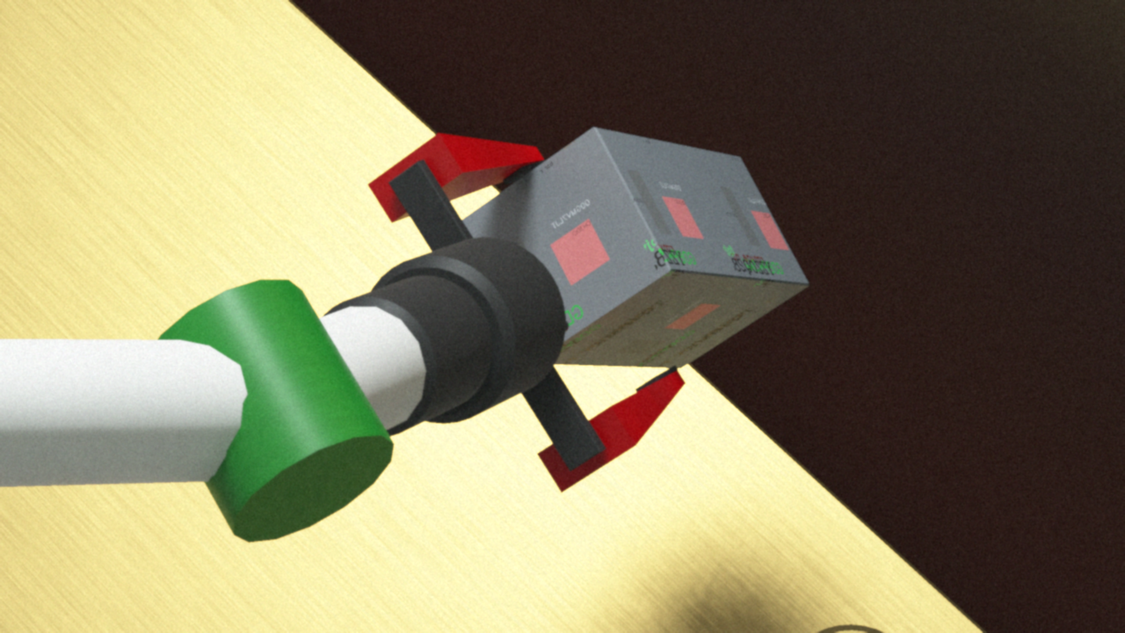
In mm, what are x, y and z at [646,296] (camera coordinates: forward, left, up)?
(1052, -33, 8)

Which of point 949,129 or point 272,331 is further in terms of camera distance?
point 949,129

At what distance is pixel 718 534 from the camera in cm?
133.9

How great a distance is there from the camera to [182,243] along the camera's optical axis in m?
1.420

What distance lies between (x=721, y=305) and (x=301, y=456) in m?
0.378

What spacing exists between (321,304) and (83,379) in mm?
647

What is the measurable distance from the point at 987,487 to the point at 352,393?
1.064 m

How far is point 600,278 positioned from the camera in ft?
3.439

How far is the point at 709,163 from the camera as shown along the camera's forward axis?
3.732ft

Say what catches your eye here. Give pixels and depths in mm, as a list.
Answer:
- box (646,247): 1039 mm

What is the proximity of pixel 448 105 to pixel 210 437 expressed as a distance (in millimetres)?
1385

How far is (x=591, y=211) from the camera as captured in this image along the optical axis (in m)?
1.051

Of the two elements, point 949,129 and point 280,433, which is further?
point 949,129

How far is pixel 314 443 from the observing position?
77.3 cm

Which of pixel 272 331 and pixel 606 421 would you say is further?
pixel 606 421

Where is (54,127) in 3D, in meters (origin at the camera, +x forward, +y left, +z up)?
(1.451, 0.280, 0.104)

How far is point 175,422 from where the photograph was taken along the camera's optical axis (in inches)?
30.22

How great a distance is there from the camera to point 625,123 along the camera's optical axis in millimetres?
1832
